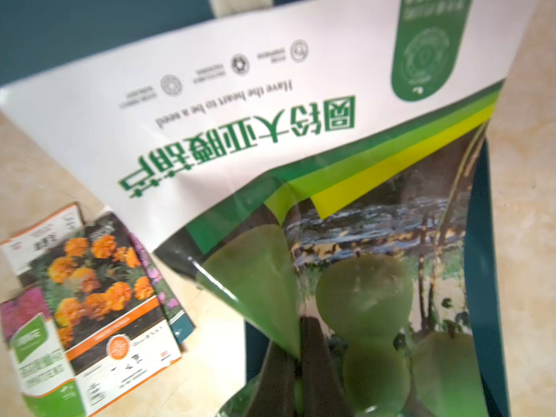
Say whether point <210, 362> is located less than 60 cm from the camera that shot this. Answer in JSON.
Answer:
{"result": true}
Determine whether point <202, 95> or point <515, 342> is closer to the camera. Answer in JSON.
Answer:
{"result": "point <202, 95>"}
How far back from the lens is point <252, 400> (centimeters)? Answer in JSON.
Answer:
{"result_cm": 6}
